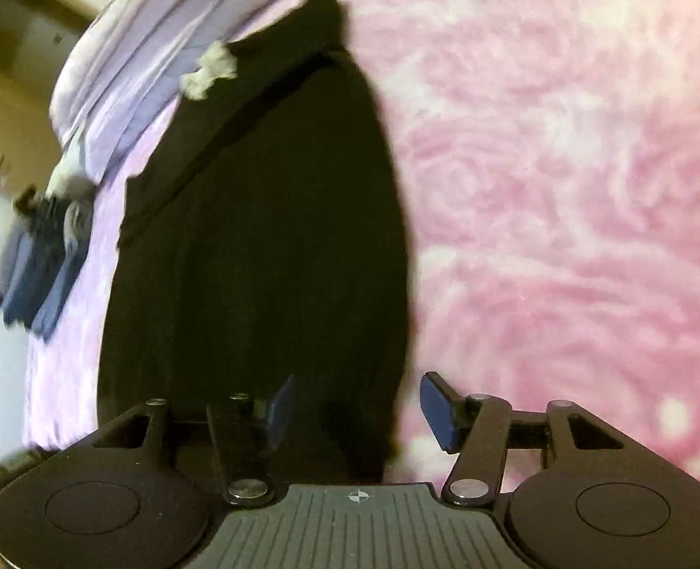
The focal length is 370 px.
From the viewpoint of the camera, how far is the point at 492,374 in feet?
0.532

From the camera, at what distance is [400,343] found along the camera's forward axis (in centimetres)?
18.9

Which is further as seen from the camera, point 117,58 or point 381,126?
point 117,58

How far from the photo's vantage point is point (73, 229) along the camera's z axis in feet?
2.243

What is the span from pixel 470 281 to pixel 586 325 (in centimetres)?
6.4

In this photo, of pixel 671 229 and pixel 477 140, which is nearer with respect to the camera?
pixel 671 229

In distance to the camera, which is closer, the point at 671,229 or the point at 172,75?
the point at 671,229

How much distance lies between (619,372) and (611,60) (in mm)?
192

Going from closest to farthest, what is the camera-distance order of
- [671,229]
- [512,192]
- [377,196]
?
[671,229]
[512,192]
[377,196]

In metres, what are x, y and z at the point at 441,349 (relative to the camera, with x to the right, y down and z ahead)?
(0.045, 0.032, 0.181)

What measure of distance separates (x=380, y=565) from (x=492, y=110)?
0.239 m

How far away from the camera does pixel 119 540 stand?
38 mm

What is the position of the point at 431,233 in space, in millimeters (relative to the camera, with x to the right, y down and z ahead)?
(46, -29, 207)

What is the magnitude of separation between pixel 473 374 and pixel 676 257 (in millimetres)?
116

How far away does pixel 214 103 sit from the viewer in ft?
1.372

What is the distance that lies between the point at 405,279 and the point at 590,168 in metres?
0.119

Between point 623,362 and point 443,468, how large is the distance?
9.6 cm

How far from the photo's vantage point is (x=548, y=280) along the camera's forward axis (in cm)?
16.1

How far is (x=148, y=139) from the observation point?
682mm

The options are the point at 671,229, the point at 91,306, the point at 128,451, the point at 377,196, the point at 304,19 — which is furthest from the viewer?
the point at 91,306

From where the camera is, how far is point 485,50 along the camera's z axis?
0.736 ft

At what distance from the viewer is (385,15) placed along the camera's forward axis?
1.008 ft

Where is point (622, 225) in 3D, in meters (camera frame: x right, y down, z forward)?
(0.130, -0.029, 0.144)
